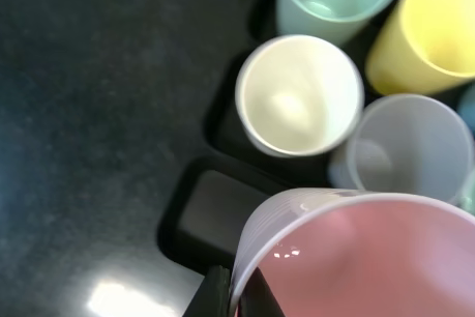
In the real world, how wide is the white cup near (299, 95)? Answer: 0.079 m.
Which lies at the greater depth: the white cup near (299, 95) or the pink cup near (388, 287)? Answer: The white cup.
